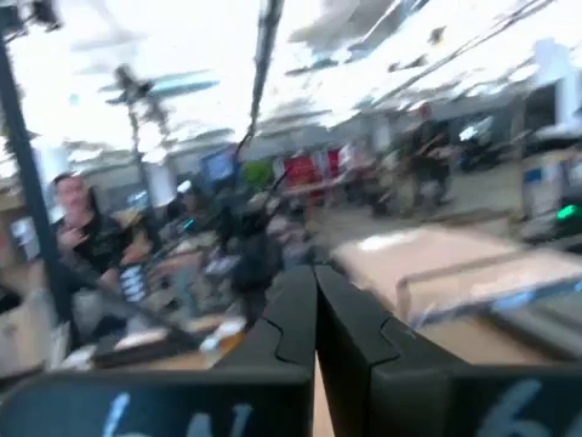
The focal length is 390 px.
> What is the true 3D distance from the spot at pixel (281,158) to the spot at pixel (133,335) in metres?
3.72 metres
> Is the spot at pixel (281,158) less than 11 metres out from the lens?
yes
> For this image, determine the depth of the spot at pixel (532,151). Report lengths in metres.
3.45 metres
> Camera distance of the spot at pixel (123,103) in metres?
4.05 metres
> What's the distance to the spot at pixel (133,335) from the camera position in metres?
0.89 metres
> Is the spot at pixel (511,232) more than 2 metres from where the picture was taken?
yes
> Checking: how far is the spot at pixel (233,380) from my camera right now in metres?
0.03 metres
> Tell me the distance from the viewpoint to the spot at pixel (581,72). Report lengths in metres.
3.57 metres
